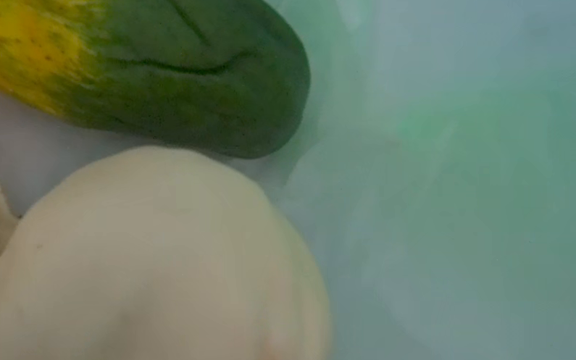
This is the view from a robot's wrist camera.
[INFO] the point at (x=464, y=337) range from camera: 0.171 metres.
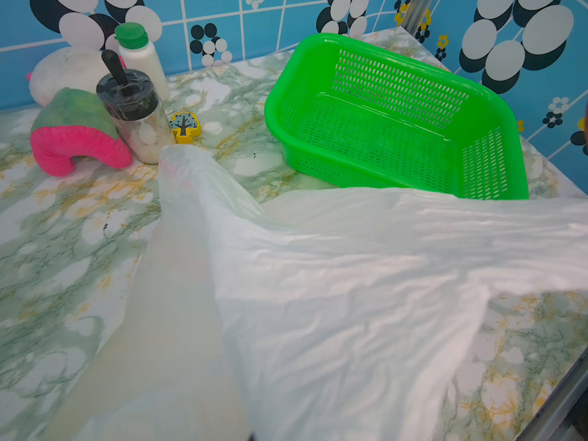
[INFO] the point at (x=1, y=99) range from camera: 0.399 metres.
